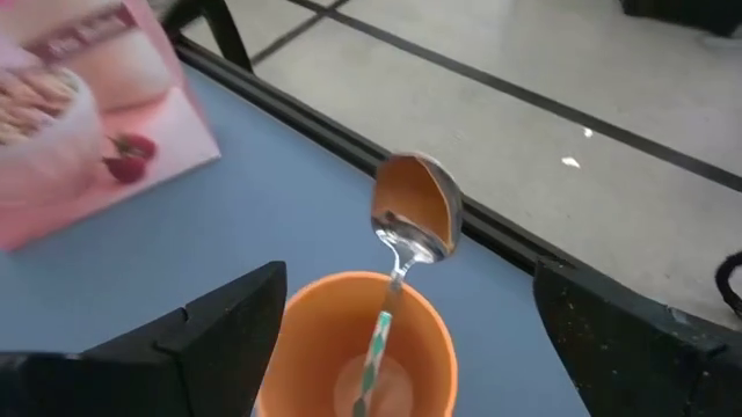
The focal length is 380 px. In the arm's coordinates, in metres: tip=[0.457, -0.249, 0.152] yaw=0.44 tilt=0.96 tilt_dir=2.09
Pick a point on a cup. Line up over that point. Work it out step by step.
Cup: at (310, 387)
Where the gripper would land: (411, 337)
Error right in the image ≈ -0.051 m
Error up in the image ≈ -0.016 m
Image right, in the arm's axes = (cos(yaw), sin(yaw)) = (cos(0.44), sin(0.44)) = (0.905, 0.426)
Image up, in the arm's axes = (-sin(yaw), cos(yaw)) = (-0.426, 0.905)
Move = error right · image right + error up · image up = -0.051 · (0.905, 0.426) + (-0.016) · (-0.426, 0.905) = (-0.039, -0.036) m
Goal = tip + move = (0.457, -0.249) + (-0.039, -0.036) = (0.418, -0.285) m
Length of the move = √((-0.039)² + (-0.036)²) = 0.053 m
Lined up to begin with (within 0.02 m)? 0.053 ≥ 0.02, so no
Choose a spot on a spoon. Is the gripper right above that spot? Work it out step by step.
Spoon: at (415, 207)
Where the gripper would land: (411, 337)
Error right in the image ≈ 0.004 m
Error up in the image ≈ 0.029 m
Image right, in the arm's axes = (cos(yaw), sin(yaw)) = (cos(0.44), sin(0.44)) = (0.905, 0.426)
Image up, in the arm's axes = (-sin(yaw), cos(yaw)) = (-0.426, 0.905)
Move = error right · image right + error up · image up = 0.004 · (0.905, 0.426) + 0.029 · (-0.426, 0.905) = (-0.009, 0.028) m
Goal = tip + move = (0.457, -0.249) + (-0.009, 0.028) = (0.448, -0.221) m
Length of the move = √((-0.009)² + 0.028²) = 0.029 m
Lined up (within 0.02 m)? 0.029 ≥ 0.02, so no
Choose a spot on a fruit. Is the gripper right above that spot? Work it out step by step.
Fruit: at (128, 167)
Where the gripper would land: (411, 337)
Error right in the image ≈ -0.218 m
Error up in the image ≈ 0.148 m
Image right, in the arm's axes = (cos(yaw), sin(yaw)) = (cos(0.44), sin(0.44)) = (0.905, 0.426)
Image up, in the arm's axes = (-sin(yaw), cos(yaw)) = (-0.426, 0.905)
Move = error right · image right + error up · image up = -0.218 · (0.905, 0.426) + 0.148 · (-0.426, 0.905) = (-0.260, 0.041) m
Goal = tip + move = (0.457, -0.249) + (-0.260, 0.041) = (0.197, -0.208) m
Length of the move = √((-0.260)² + 0.041²) = 0.263 m
Lined up (within 0.02 m)? 0.263 ≥ 0.02, so no
